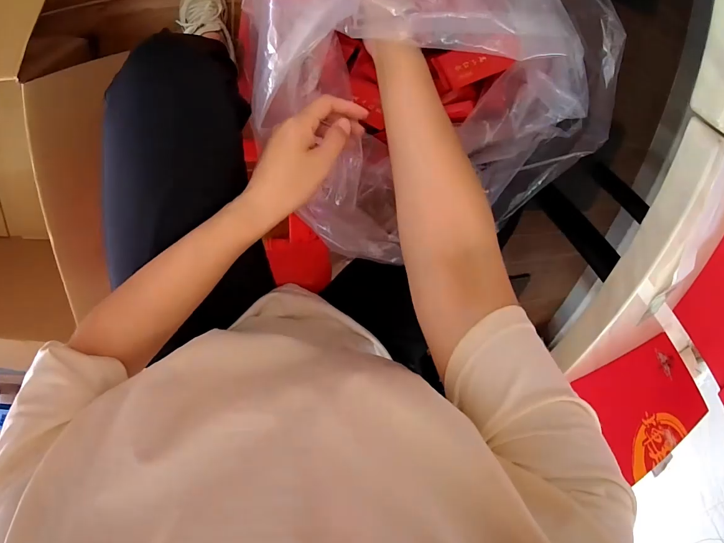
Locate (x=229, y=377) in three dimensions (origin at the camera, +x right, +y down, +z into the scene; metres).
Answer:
(-0.089, 0.074, 0.245)

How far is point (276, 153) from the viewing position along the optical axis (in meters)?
0.29

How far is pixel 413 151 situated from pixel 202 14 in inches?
19.86

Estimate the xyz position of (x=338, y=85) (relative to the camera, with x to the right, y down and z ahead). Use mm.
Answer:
(-23, -222, 420)

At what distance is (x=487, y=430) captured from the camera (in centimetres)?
21.6

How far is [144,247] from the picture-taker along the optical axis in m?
0.29

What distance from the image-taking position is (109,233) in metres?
0.30

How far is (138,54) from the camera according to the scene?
0.775 feet

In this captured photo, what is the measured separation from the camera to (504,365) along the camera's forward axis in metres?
0.22

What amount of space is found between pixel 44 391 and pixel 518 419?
305 millimetres

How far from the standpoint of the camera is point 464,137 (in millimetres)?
444

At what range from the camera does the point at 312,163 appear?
29.6cm

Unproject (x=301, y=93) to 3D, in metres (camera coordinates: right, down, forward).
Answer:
(-0.057, -0.176, 0.347)

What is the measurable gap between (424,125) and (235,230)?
0.18m

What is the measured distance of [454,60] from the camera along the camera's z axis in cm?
48.4

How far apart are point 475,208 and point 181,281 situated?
0.787 feet
